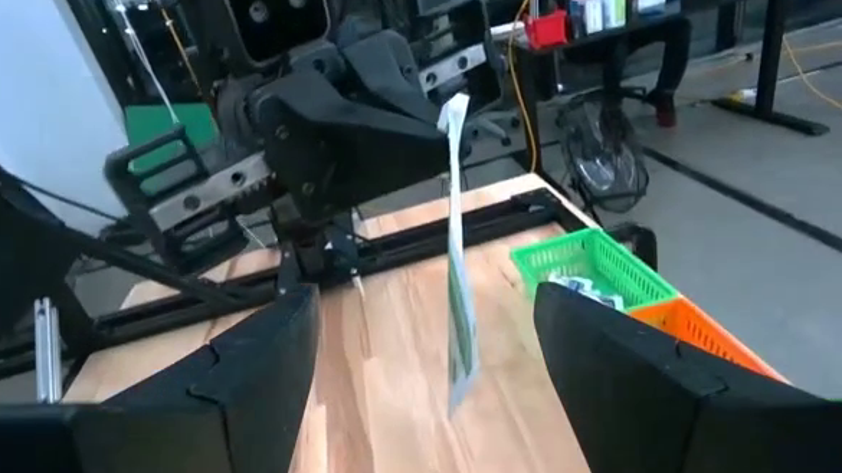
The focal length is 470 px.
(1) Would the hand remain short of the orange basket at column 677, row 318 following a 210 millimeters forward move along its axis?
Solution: Yes.
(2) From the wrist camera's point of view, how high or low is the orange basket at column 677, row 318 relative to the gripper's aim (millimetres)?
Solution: Down by 181 millimeters.
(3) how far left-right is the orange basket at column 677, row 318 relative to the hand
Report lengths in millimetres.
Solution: Right by 255 millimeters.
